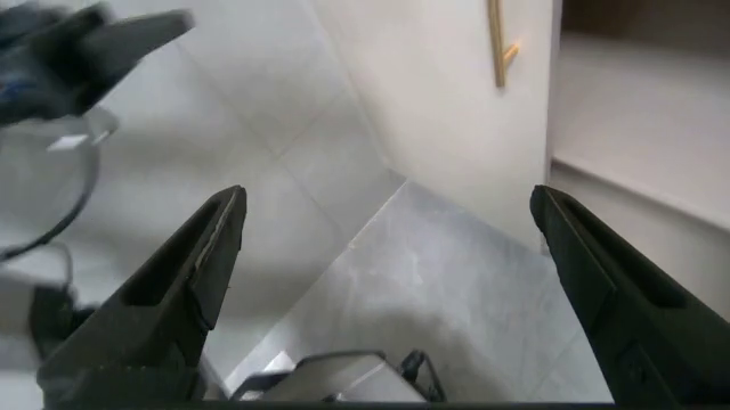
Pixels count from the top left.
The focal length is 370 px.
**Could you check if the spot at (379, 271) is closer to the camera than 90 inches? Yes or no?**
yes

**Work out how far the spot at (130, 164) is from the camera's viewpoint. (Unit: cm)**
Maybe 60.4 centimeters.

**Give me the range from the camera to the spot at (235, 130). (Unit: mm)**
It's 684 millimeters away.

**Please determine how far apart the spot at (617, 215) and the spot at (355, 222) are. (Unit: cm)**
My estimate is 60.7 centimeters.

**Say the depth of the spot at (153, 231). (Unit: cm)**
The spot at (153, 231) sits about 68.7 centimeters away.

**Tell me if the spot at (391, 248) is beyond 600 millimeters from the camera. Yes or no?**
yes

